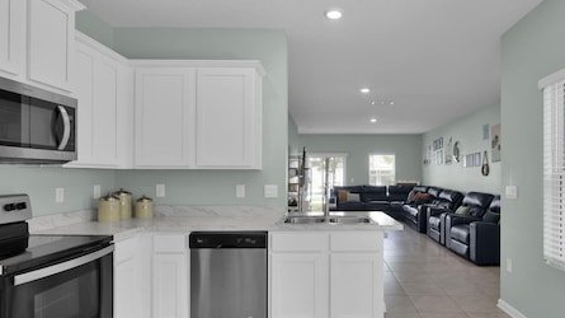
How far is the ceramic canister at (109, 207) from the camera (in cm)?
281.8
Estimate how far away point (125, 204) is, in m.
2.980
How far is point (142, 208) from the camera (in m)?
3.014
